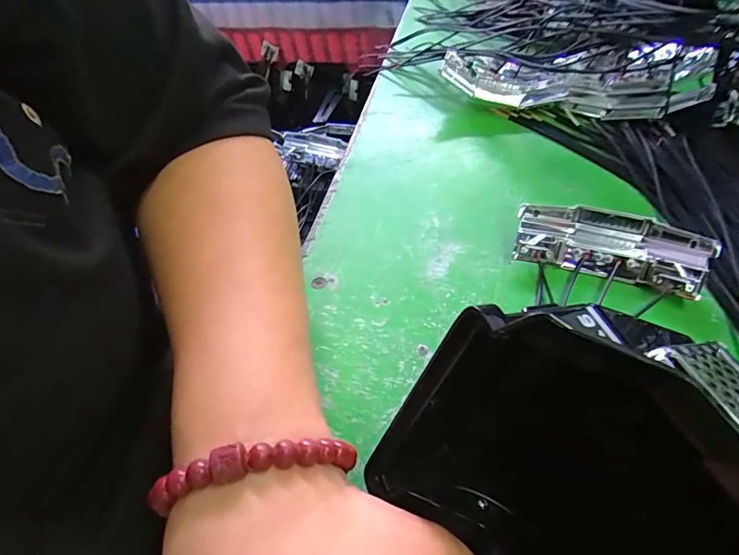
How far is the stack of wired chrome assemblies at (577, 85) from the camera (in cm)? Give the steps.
Edges: (442, 77), (713, 70)
Physical size ≈ 20.2 cm
Size in pixels = √((713 - 442)² + (77 - 70)²) = 271 px
Focal length ≈ 470 px
Depth = focal length · physical size / size in pixels = 470 · 20.2 / 271 = 35.0 cm
